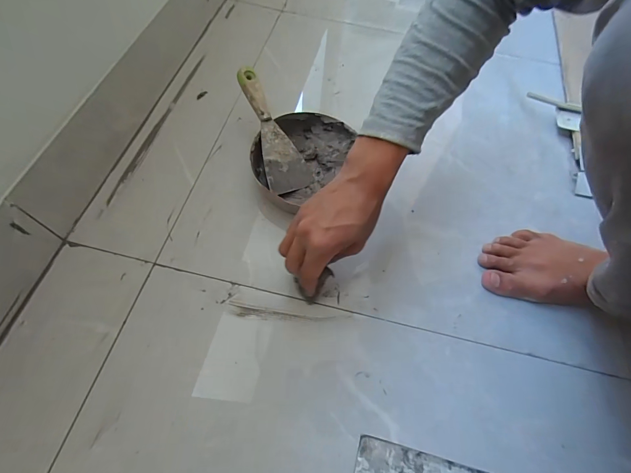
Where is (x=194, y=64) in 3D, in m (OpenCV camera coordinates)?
(-0.221, -0.313, 0.590)

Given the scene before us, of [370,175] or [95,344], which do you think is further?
[95,344]

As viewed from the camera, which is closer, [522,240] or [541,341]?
[541,341]

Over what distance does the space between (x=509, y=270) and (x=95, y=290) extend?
1.731ft

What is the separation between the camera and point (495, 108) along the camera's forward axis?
0.59 m

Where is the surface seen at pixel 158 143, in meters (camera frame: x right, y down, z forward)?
(-0.247, -0.146, 0.509)

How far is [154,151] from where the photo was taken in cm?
50.1

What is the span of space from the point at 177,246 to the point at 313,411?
0.872 feet

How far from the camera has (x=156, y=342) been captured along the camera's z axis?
14.87 inches

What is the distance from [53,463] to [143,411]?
0.09 meters

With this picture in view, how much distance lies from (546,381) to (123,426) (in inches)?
18.70

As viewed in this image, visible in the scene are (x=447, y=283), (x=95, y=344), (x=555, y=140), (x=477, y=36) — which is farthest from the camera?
(x=555, y=140)

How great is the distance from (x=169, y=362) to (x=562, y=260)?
19.43 inches

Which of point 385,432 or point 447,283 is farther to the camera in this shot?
point 447,283

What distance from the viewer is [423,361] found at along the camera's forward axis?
1.257 ft

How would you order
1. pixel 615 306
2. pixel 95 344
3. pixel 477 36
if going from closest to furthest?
1. pixel 477 36
2. pixel 615 306
3. pixel 95 344

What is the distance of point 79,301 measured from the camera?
0.39 m

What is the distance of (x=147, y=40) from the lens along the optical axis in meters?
0.48

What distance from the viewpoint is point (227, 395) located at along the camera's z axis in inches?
13.96

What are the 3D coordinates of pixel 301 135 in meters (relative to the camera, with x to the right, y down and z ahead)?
(-0.022, -0.164, 0.528)

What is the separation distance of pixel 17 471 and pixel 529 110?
0.86 m

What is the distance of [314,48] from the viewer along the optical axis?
2.200 ft

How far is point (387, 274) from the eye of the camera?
432 mm
